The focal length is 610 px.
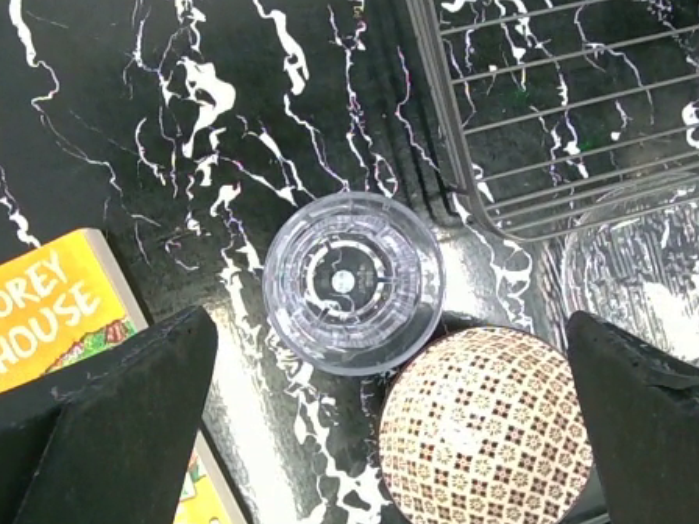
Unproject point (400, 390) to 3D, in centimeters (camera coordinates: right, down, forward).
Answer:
(2.6, 6.4, 30.5)

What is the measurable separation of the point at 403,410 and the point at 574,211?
0.141 meters

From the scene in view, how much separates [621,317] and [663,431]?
30.8 cm

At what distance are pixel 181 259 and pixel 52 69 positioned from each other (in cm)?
13.1

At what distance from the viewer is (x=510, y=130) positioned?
0.373 m

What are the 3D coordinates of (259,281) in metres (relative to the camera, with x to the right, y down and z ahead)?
(-0.052, 0.011, 0.363)

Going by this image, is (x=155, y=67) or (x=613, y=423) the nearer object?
(x=613, y=423)

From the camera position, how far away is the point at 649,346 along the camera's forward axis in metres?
0.114

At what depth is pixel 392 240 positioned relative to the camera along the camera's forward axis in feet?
1.125

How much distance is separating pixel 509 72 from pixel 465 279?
13.4 cm

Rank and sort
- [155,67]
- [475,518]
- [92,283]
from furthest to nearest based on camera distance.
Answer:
1. [155,67]
2. [92,283]
3. [475,518]

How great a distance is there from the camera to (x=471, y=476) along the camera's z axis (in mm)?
298

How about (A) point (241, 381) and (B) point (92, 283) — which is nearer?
(B) point (92, 283)

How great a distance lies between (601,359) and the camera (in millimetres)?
123

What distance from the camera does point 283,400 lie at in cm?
36.4

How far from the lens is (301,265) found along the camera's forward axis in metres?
0.361

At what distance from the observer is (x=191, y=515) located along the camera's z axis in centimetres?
33.5

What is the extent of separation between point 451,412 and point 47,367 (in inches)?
8.31

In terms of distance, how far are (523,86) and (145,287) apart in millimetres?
259

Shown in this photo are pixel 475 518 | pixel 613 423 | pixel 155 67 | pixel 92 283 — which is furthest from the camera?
pixel 155 67

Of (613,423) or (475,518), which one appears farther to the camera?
(475,518)

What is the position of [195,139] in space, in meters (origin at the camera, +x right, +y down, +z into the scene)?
(-0.089, -0.072, 0.361)

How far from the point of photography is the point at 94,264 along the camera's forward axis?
33.0cm
